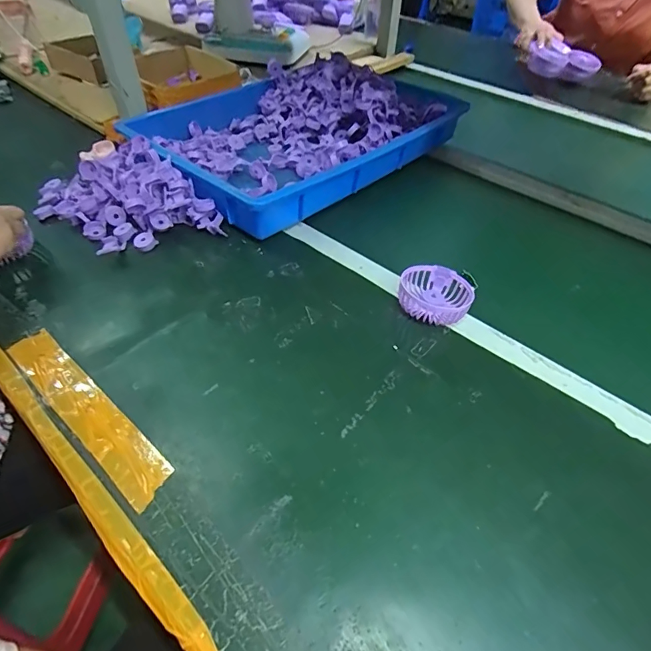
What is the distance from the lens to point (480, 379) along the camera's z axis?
1.545ft

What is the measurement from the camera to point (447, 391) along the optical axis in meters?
0.464

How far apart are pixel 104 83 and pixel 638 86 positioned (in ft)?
3.962

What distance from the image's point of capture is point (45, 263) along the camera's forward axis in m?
0.614

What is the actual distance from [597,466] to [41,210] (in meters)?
0.783

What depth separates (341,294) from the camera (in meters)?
0.564

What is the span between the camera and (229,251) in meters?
0.625

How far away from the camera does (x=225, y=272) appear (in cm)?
59.1

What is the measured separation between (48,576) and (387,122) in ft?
4.136

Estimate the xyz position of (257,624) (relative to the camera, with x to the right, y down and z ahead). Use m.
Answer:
(-0.051, 0.226, 0.330)

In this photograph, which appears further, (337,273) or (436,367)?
(337,273)

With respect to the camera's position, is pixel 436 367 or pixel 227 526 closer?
pixel 227 526

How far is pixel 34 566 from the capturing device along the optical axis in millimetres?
1035

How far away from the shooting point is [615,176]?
104.1cm

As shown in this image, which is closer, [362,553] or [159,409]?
[362,553]

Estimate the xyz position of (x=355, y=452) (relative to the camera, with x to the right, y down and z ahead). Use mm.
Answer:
(29, 122, 421)

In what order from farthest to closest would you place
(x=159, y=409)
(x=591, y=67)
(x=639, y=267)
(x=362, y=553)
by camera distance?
(x=591, y=67)
(x=639, y=267)
(x=159, y=409)
(x=362, y=553)

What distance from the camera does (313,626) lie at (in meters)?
0.329

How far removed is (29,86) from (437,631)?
4.004 ft

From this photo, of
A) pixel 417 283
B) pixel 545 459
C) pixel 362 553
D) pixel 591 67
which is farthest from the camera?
pixel 591 67

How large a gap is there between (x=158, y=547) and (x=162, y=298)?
299 millimetres

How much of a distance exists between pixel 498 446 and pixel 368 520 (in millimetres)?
146

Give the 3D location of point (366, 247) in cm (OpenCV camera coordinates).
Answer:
(7.5, -14.2, 79.9)
